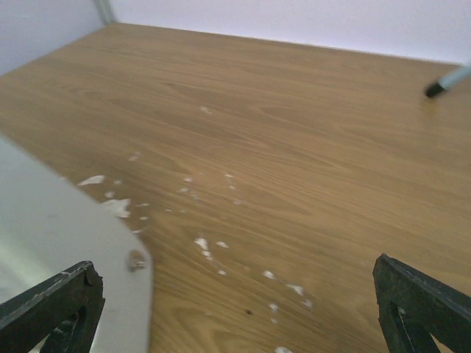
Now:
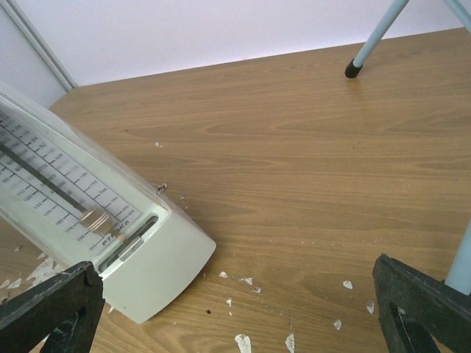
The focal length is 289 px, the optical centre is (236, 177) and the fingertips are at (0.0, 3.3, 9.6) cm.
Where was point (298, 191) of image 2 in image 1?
[361, 205]
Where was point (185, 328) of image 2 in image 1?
[219, 323]
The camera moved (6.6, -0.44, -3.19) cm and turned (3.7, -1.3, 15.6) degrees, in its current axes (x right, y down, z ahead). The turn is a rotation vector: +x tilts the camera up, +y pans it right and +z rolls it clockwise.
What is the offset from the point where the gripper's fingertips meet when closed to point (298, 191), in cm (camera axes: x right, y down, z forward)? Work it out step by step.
Same point in image 1: (361, 205)
Lens distortion: small
Corrected for the turn = (361, 205) rotated by (-3.7, 1.3, -15.6) degrees = (375, 188)
Disparity in x = 375 − 298 = 77 px
Pixels from centre = 375 − 236 = 139 px
Depth = (focal length × move right − pixels from centre × move ahead) ÷ disparity = (289 × 6.6 − 139 × (-3.19)) ÷ 77 = (1907.4 − (-443.41)) ÷ 77 = 2350.81 ÷ 77 = 30.5 cm
Right of the camera = (x − centre x) × depth ÷ focal length = (298 − 236) × 30.5 ÷ 289 = 6.5 cm
Down from the camera = (y − centre y) × depth ÷ focal length = (191 − 177) × 30.5 ÷ 289 = 1.5 cm
Offset = (right, down, depth) − fingertips = (6.5, 1.5, 30.5) − (0.0, 3.3, 9.6) = (6.5, -1.8, 20.9) cm
Between the fingers? no
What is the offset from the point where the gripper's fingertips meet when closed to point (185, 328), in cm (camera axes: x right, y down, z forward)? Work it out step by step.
Same point in image 1: (219, 323)
Lens distortion: small
Corrected for the turn = (219, 323) rotated by (-3.7, 1.3, -15.6) degrees = (269, 345)
Disparity in x = 269 − 185 = 84 px
Pixels from centre = 269 − 236 = 33 px
Depth = (focal length × move right − pixels from centre × move ahead) ÷ disparity = (289 × 6.6 − 33 × (-3.19)) ÷ 84 = (1907.4 − (-105.27)) ÷ 84 = 2012.67 ÷ 84 = 24.0 cm
Right of the camera ≈ -4.3 cm
Down from the camera ≈ 12.7 cm
Offset = (right, down, depth) − fingertips = (-4.3, 12.7, 24.0) − (0.0, 3.3, 9.6) = (-4.3, 9.4, 14.4) cm
Between the fingers? no
